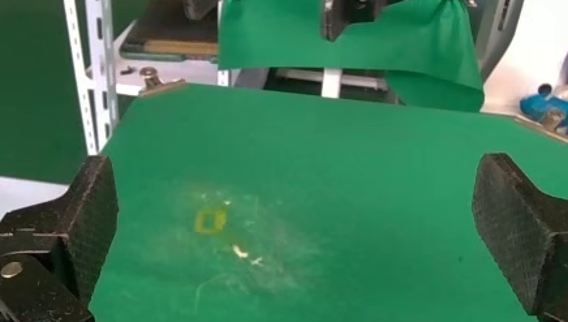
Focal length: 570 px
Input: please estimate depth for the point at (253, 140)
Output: That's 70.4 centimetres.
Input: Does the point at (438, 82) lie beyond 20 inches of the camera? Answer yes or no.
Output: Yes
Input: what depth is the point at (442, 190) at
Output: Its depth is about 65.8 centimetres.
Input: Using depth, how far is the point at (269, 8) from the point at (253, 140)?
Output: About 58.9 centimetres.
